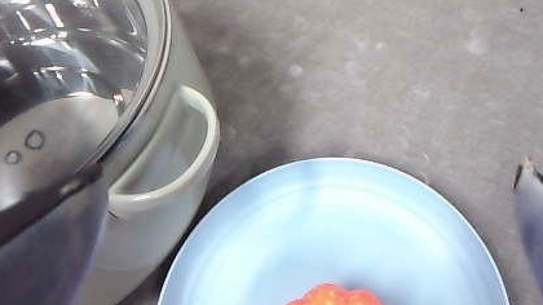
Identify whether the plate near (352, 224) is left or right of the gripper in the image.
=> right
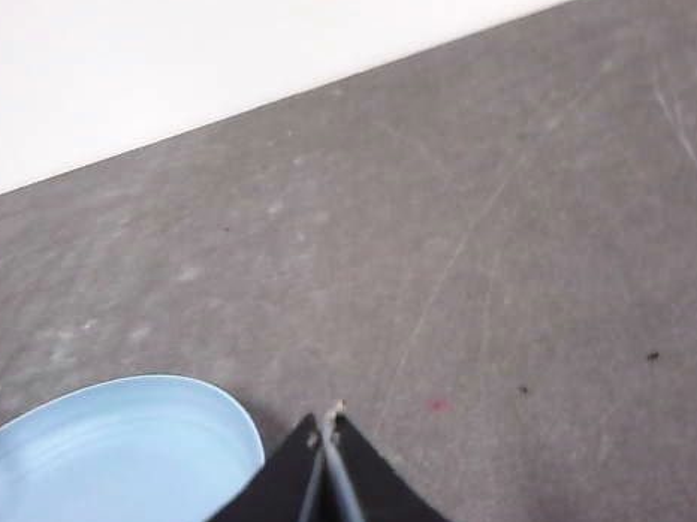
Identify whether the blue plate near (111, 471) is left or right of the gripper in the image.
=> left
